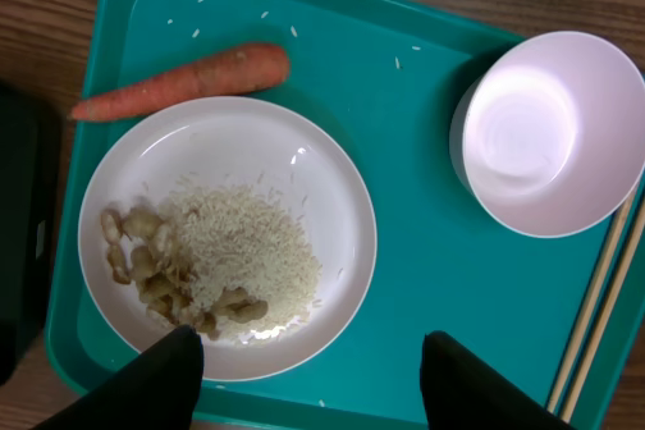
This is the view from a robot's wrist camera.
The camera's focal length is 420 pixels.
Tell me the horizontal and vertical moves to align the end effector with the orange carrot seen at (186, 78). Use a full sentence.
To center the orange carrot seen at (186, 78) on the tool axis, the gripper moves 72 millimeters to the left and 31 millimeters up.
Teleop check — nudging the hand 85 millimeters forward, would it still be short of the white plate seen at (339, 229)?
yes
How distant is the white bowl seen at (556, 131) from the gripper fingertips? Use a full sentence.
The straight-line distance between the gripper tips and the white bowl seen at (556, 131) is 267 millimeters.
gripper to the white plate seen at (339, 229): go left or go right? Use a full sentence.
To center on the white plate seen at (339, 229), the arm must translate right.
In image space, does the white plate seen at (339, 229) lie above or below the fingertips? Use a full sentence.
In the image, the white plate seen at (339, 229) is above the fingertips.
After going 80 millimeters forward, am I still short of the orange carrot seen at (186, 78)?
yes
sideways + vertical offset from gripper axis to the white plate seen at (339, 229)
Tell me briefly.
Move 18 millimeters to the right and 68 millimeters down.
